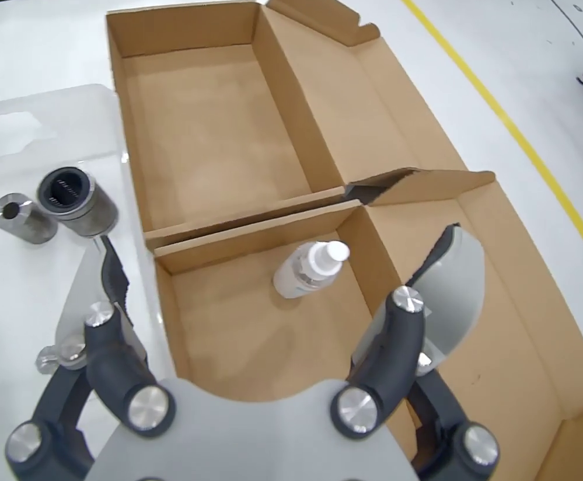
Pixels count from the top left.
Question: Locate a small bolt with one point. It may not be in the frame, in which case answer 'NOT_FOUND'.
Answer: (46, 361)

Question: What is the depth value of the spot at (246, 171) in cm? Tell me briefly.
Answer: Close to 35.3cm.

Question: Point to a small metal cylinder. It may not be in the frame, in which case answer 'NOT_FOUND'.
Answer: (21, 216)

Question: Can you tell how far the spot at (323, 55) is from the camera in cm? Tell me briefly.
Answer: About 40.8cm from the camera.

